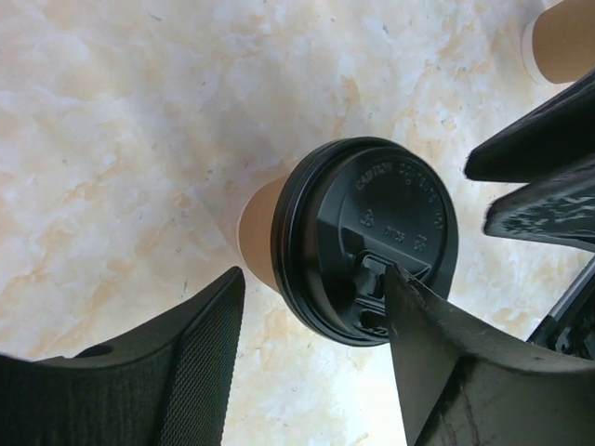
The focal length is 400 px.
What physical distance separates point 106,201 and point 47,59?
7.1 centimetres

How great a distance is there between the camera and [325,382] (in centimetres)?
26.7

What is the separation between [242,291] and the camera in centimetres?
14.4

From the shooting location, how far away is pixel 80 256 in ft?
0.658

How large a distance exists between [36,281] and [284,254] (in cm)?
12.7

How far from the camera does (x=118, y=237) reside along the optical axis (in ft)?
0.683

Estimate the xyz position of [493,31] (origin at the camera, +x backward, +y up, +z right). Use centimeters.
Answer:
(-33.7, 16.6, 16.9)

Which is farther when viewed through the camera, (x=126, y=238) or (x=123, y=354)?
(x=126, y=238)

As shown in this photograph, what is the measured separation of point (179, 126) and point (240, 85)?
0.044 meters

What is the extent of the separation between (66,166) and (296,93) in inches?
5.33

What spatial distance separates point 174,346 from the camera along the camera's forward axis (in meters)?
0.078

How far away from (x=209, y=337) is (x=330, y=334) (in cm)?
6.9

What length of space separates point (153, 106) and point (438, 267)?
0.541 feet

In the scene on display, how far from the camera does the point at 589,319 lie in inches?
15.57

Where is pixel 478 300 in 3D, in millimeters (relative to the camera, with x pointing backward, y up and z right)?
(-334, -66, 154)

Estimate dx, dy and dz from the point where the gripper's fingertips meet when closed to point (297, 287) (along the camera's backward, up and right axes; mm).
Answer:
(-1, -5, -6)

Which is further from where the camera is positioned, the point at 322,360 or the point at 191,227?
the point at 322,360

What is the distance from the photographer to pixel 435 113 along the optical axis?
1.010 ft

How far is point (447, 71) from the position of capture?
0.313 m

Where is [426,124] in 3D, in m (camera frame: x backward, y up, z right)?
(-0.303, 0.075, 0.099)

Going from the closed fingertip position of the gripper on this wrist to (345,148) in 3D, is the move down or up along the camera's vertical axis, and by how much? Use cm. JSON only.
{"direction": "up", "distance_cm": 4.9}

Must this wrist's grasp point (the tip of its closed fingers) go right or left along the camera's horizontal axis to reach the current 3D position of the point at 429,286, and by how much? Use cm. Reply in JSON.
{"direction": "right", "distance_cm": 5.1}

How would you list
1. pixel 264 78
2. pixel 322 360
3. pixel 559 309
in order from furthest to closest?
1. pixel 559 309
2. pixel 322 360
3. pixel 264 78

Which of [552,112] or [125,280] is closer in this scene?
[552,112]

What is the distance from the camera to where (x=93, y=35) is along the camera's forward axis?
0.202 metres

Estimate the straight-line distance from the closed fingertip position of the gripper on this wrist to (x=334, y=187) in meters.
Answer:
0.033

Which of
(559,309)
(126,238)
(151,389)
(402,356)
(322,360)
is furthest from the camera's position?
(559,309)
